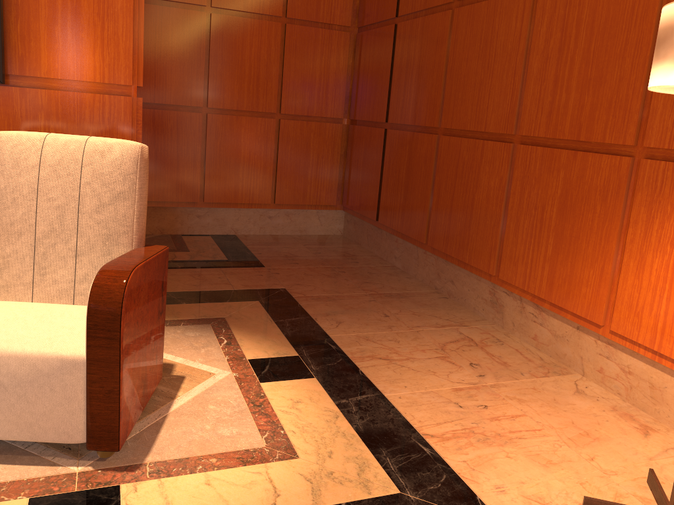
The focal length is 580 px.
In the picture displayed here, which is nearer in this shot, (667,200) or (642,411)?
(667,200)

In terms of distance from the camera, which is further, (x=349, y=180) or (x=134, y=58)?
(x=349, y=180)

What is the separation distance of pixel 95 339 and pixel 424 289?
2609mm

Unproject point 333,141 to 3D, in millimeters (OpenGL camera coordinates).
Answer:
(-33, 798, -5311)

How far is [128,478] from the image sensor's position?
1.75m

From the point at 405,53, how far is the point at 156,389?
3063 mm

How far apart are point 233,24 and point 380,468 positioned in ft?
12.9

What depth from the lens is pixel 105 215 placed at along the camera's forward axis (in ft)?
6.86

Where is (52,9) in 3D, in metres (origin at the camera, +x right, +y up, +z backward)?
(-1.18, 0.92, -2.43)

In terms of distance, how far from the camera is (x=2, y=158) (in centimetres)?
207

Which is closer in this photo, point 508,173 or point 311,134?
point 508,173

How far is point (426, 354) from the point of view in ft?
9.40

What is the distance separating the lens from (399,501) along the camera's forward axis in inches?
68.7

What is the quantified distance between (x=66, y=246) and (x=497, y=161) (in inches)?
89.7

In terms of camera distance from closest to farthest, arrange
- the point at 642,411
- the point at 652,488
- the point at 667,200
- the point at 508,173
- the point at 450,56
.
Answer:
1. the point at 652,488
2. the point at 667,200
3. the point at 642,411
4. the point at 508,173
5. the point at 450,56

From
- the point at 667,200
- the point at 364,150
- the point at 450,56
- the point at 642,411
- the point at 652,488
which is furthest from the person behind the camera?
the point at 364,150

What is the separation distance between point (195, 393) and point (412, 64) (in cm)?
289

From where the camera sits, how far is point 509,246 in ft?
10.5

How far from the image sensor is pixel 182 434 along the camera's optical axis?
2.00 metres

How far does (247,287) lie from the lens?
371cm

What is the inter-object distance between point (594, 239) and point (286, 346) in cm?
151

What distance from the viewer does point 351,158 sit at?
527cm

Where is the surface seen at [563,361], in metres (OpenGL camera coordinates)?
(1.12, -0.65, -2.89)
